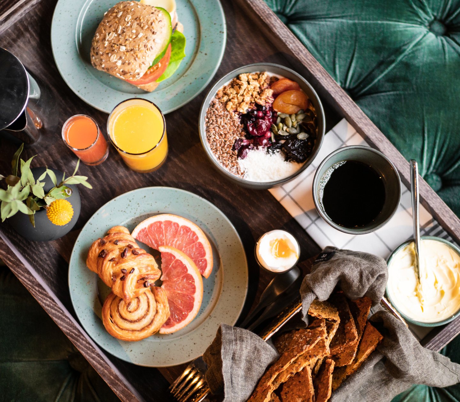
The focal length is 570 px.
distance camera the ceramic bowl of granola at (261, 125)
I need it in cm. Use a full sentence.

By my estimate, the ceramic bowl of granola at (261, 125) is 64.6 cm from the camera.

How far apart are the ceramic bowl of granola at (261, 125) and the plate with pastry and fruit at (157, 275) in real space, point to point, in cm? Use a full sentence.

The distance separating the ceramic bowl of granola at (261, 125) and the plate with pastry and fruit at (157, 275) is roughly 20.5 cm.

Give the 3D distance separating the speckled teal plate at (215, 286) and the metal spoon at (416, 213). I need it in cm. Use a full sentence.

The direct distance between the speckled teal plate at (215, 286) and the metal spoon at (416, 213) works out to 24.1 cm.

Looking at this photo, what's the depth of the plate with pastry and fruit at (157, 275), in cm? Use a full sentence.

The plate with pastry and fruit at (157, 275) appears at a camera distance of 63.6 cm.

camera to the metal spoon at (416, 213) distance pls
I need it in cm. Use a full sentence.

The z-distance from the camera to the metal spoon at (416, 213) is 63.9 cm.

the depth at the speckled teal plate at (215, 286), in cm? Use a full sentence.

In this image, the depth of the speckled teal plate at (215, 286) is roughly 65.8 cm.

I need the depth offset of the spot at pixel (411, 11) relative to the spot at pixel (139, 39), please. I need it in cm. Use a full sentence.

From the viewpoint, the spot at pixel (411, 11) is farther than the spot at pixel (139, 39) by approximately 9.9 cm.

